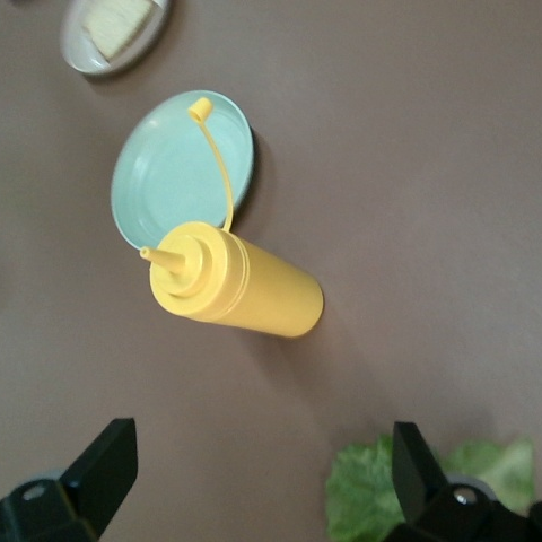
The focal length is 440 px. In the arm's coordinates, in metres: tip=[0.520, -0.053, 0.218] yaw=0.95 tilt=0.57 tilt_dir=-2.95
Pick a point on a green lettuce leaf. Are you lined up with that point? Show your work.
Green lettuce leaf: at (368, 491)
Where the gripper would land: (398, 407)
Gap right in the image ≈ -0.025 m
Gap up in the image ≈ -0.063 m
Image right, in the arm's axes = (cos(yaw), sin(yaw)) = (cos(0.95), sin(0.95)) = (0.582, 0.813)
Image up, in the arm's axes = (-sin(yaw), cos(yaw)) = (-0.813, 0.582)
Move = gap right * image right + gap up * image up = -0.025 * (0.582, 0.813) + (-0.063) * (-0.813, 0.582) = (0.037, -0.057) m
Goal = tip + move = (0.520, -0.053) + (0.037, -0.057) = (0.557, -0.110) m
Distance to move = sqrt(0.037^2 + (-0.057)^2) = 0.068 m
Lined up (within 0.02 m)? 0.068 >= 0.02, so no
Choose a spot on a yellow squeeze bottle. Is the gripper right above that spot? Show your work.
Yellow squeeze bottle: at (238, 288)
Where the gripper would land: (398, 407)
Gap right in the image ≈ -0.063 m
Gap up in the image ≈ 0.078 m
Image right, in the arm's axes = (cos(yaw), sin(yaw)) = (cos(0.95), sin(0.95)) = (0.582, 0.813)
Image up, in the arm's axes = (-sin(yaw), cos(yaw)) = (-0.813, 0.582)
Move = gap right * image right + gap up * image up = -0.063 * (0.582, 0.813) + 0.078 * (-0.813, 0.582) = (-0.100, -0.006) m
Goal = tip + move = (0.520, -0.053) + (-0.100, -0.006) = (0.420, -0.059) m
Distance to move = sqrt((-0.100)^2 + (-0.006)^2) = 0.100 m
Lined up (within 0.02 m)? 0.100 >= 0.02, so no
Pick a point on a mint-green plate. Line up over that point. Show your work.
Mint-green plate: at (171, 169)
Where the gripper would land: (398, 407)
Gap right in the image ≈ -0.249 m
Gap up in the image ≈ 0.273 m
Image right, in the arm's axes = (cos(yaw), sin(yaw)) = (cos(0.95), sin(0.95)) = (0.582, 0.813)
Image up, in the arm's axes = (-sin(yaw), cos(yaw)) = (-0.813, 0.582)
Move = gap right * image right + gap up * image up = -0.249 * (0.582, 0.813) + 0.273 * (-0.813, 0.582) = (-0.367, -0.044) m
Goal = tip + move = (0.520, -0.053) + (-0.367, -0.044) = (0.153, -0.097) m
Distance to move = sqrt((-0.367)^2 + (-0.044)^2) = 0.370 m
Lined up before moving (within 0.02 m)? 0.370 >= 0.02, so no
